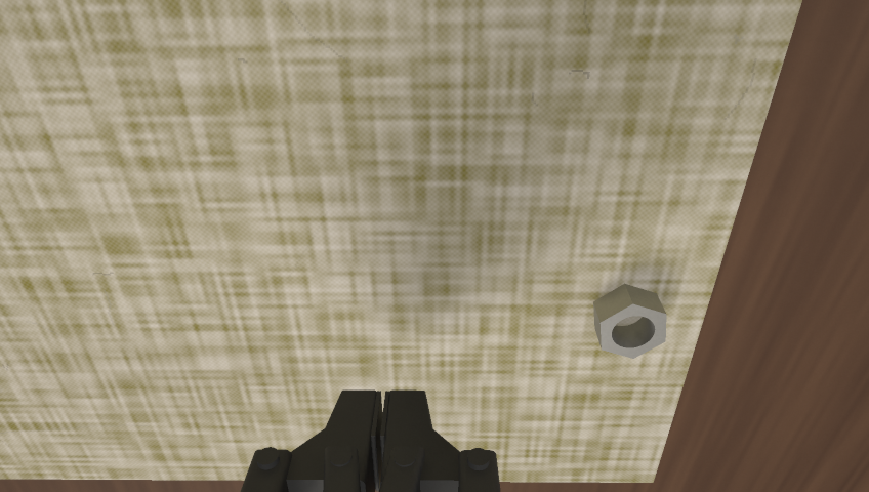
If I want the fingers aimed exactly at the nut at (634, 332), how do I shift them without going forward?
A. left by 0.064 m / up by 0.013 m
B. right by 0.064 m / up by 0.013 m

B

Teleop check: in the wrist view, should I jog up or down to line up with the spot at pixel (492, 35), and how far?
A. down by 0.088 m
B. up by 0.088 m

B

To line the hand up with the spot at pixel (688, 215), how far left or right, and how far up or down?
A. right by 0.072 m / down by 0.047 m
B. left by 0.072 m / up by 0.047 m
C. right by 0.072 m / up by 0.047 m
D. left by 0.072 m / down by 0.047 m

C

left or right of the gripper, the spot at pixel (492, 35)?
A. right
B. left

A

